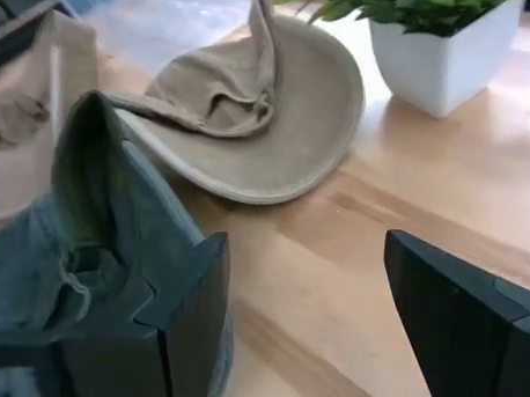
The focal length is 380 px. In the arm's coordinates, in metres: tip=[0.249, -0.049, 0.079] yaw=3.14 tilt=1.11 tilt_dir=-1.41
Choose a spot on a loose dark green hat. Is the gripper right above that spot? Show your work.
Loose dark green hat: pixel (49, 258)
Spot straight below the gripper: (369, 358)
Error right in the picture ≈ -0.201 m
Error up in the picture ≈ 0.076 m
Picture right, in the arm's axes = (cos(yaw), sin(yaw)) = (cos(3.14), sin(3.14)) = (-1.000, 0.002)
Picture up, in the arm's axes = (-sin(yaw), cos(yaw)) = (-0.002, -1.000)
Move = error right * picture right + error up * picture up = -0.201 * (-1.000, 0.002) + 0.076 * (-0.002, -1.000) = (0.201, -0.076) m
Goal = tip + move = (0.249, -0.049) + (0.201, -0.076) = (0.450, -0.125) m
Length of the move = sqrt(0.201^2 + (-0.076)^2) = 0.215 m
Lined up (within 0.02 m)? 0.215 >= 0.02, so no
